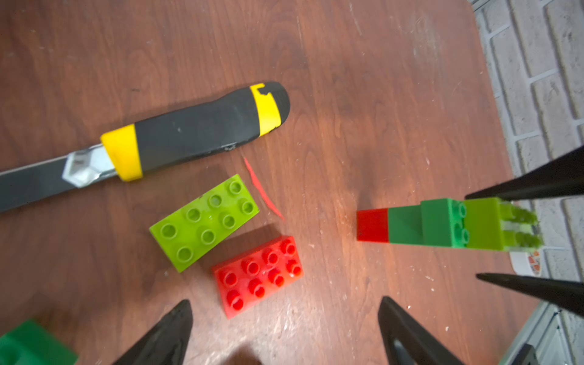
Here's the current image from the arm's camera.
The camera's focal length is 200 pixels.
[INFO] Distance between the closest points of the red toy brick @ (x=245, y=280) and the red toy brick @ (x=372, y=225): 0.086 m
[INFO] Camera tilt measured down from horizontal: 59 deg
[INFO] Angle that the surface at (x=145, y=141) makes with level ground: 4 deg
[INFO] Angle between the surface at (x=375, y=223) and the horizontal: 89 deg
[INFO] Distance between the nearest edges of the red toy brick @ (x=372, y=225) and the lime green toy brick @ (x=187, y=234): 0.122 m
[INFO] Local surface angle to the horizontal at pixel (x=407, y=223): 87 deg
